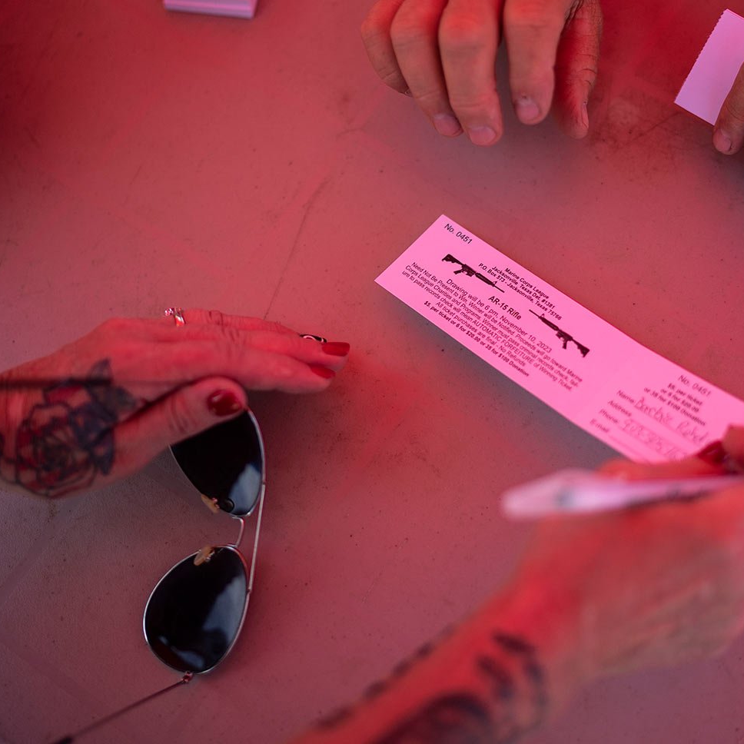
the sunglasses dark lens at [197, 610] depth estimate ... 0.368 m.
range to the sunglasses metal frame ... 0.381 m.
the white paper slip at [559, 347] camera range ... 0.386 m.
depth to the spot at [526, 55] ... 0.385 m.
